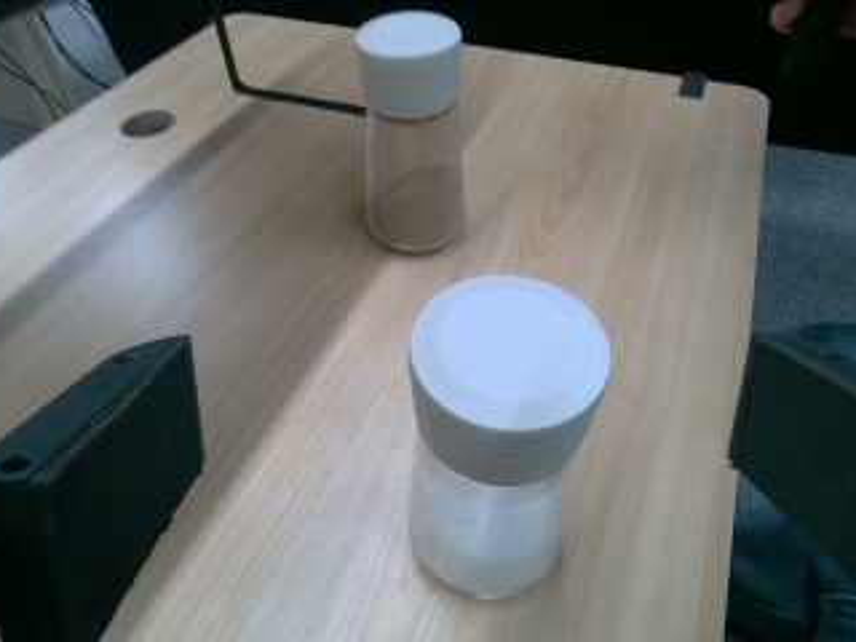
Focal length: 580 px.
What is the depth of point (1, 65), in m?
1.47
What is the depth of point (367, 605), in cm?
27.1
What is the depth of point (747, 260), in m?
0.42
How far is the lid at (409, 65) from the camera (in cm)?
35.2
